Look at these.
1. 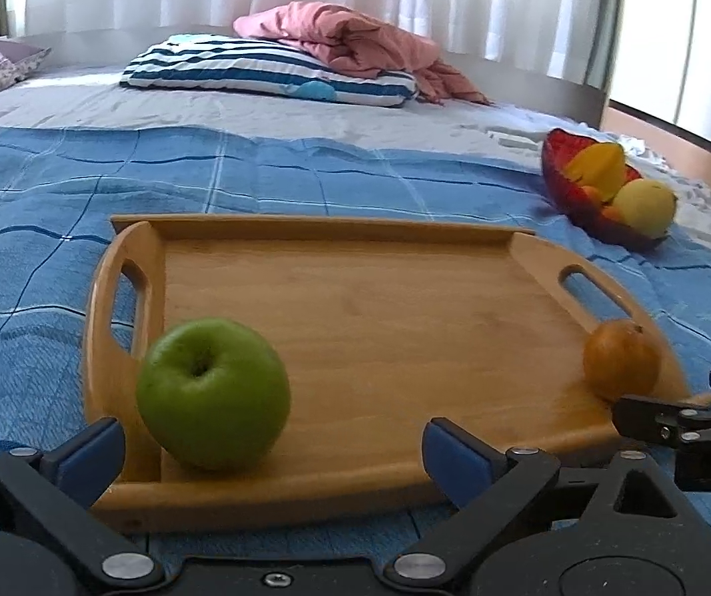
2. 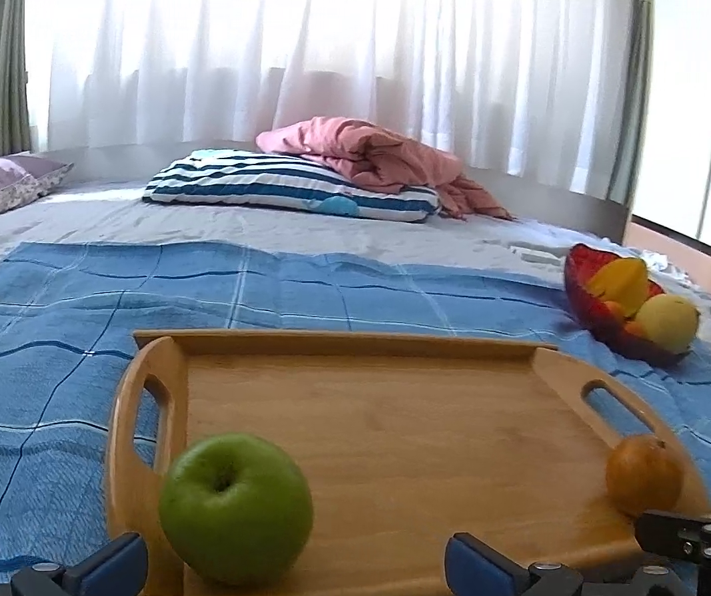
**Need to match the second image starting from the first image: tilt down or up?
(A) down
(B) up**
B

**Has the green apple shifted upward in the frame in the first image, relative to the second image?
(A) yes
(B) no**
A

